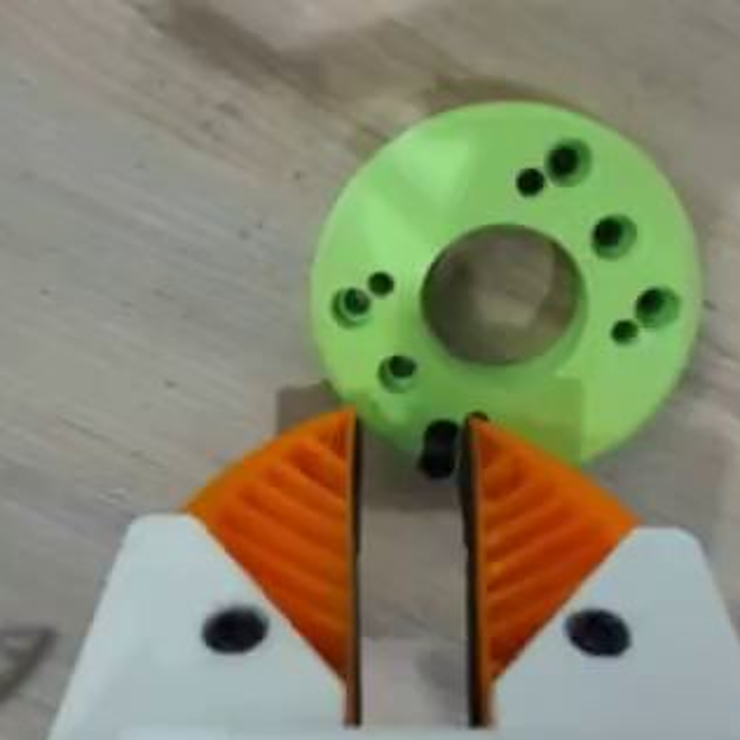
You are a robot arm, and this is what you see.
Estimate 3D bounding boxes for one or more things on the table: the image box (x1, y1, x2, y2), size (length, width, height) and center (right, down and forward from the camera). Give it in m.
- green plastic ring: [311, 103, 703, 461]; [0.089, 0.079, 0.019]; [0.033, -0.021, 0.206] m

